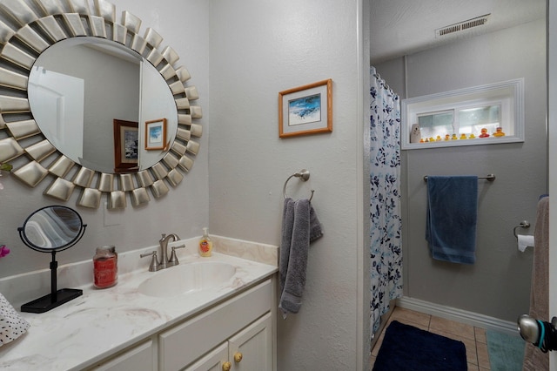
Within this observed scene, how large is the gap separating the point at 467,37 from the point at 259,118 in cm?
207

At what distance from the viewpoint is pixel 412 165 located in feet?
7.82

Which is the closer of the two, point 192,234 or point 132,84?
point 132,84

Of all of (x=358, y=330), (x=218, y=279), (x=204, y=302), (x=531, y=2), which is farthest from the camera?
(x=531, y=2)

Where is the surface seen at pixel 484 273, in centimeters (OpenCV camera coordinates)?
(175, 75, 207)

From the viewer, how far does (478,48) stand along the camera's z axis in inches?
82.0

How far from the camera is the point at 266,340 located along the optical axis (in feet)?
4.07

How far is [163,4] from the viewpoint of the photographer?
138 cm

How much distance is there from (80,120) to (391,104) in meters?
2.11

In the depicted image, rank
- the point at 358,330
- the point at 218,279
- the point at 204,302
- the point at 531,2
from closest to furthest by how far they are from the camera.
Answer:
the point at 204,302 < the point at 358,330 < the point at 218,279 < the point at 531,2

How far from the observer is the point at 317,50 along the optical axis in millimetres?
1219

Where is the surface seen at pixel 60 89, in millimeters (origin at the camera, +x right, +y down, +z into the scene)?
(-926, -409, 1038)

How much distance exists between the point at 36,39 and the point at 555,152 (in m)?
1.67

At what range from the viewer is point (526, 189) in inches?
75.0

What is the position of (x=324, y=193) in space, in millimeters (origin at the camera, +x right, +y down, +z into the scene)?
(224, 41, 1199)

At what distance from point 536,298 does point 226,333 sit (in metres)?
1.12

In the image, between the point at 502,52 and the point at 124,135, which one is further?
the point at 502,52

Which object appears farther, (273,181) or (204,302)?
(273,181)

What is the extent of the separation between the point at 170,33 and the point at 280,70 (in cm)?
69

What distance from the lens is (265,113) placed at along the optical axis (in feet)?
4.55

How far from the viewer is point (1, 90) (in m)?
0.90

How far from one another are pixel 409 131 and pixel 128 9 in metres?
2.45

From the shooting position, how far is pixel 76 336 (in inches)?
28.1
